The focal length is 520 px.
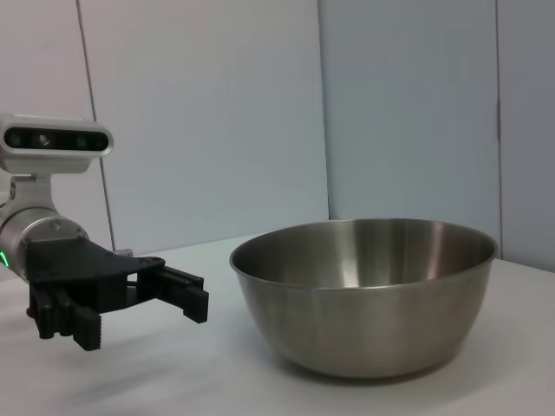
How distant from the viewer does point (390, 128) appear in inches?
33.40

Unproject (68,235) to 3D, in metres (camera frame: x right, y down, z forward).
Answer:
(-0.171, 0.021, 0.421)

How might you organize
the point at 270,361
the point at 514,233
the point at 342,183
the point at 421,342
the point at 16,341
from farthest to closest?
the point at 342,183
the point at 514,233
the point at 16,341
the point at 270,361
the point at 421,342

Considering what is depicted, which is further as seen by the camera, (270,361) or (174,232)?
(174,232)

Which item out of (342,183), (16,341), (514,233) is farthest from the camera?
(342,183)

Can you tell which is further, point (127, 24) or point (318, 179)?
point (318, 179)

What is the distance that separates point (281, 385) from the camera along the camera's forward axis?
413 mm

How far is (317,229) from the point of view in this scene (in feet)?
1.85

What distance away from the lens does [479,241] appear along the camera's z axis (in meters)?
0.45

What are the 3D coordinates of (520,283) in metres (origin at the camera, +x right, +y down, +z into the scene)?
(0.269, 0.085, 0.601)

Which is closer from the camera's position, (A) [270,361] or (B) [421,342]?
(B) [421,342]

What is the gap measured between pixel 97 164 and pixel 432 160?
0.52m

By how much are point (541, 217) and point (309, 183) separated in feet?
1.53

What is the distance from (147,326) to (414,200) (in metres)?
0.46

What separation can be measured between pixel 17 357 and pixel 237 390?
0.24 metres

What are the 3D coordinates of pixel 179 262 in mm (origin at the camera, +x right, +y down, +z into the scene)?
(-160, 82, 814)

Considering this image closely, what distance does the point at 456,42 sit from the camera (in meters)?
0.70

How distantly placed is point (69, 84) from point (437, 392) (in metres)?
0.68

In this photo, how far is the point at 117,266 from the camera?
38.0cm

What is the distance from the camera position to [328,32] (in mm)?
957

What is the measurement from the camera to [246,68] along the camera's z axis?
36.41 inches

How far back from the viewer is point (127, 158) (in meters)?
0.86

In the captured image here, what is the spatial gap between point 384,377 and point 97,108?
2.053 ft
